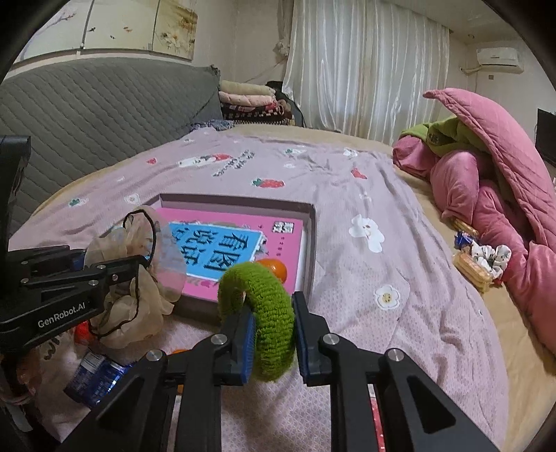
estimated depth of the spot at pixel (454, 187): 0.377 metres
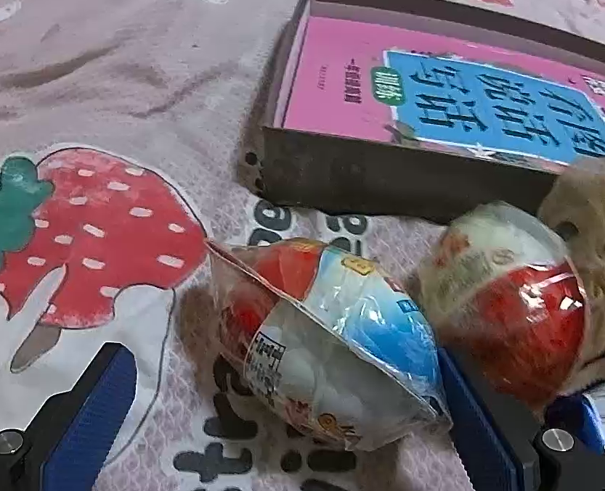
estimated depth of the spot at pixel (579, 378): 0.140 metres
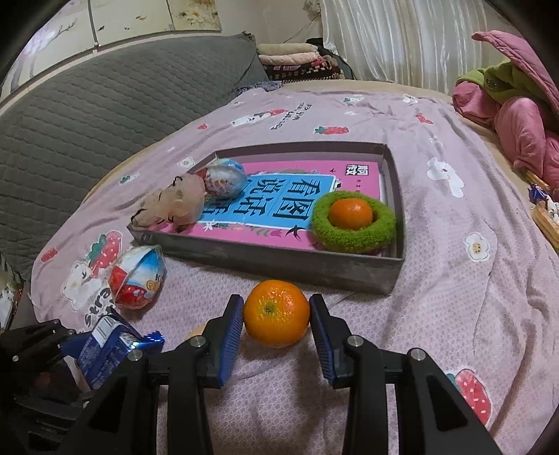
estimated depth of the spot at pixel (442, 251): 0.149 metres
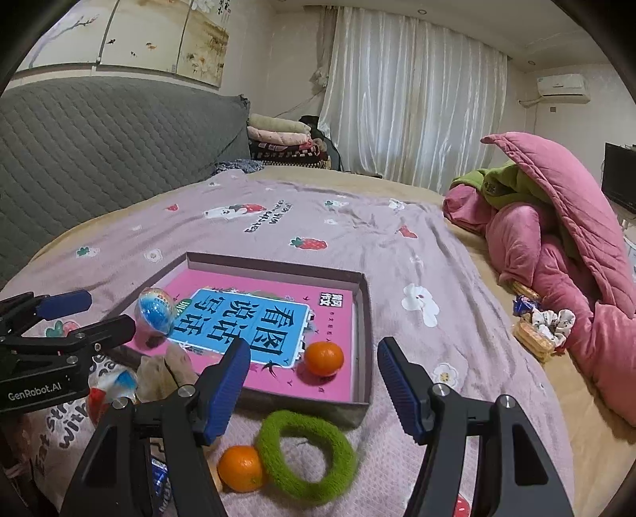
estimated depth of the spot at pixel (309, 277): 0.373 metres
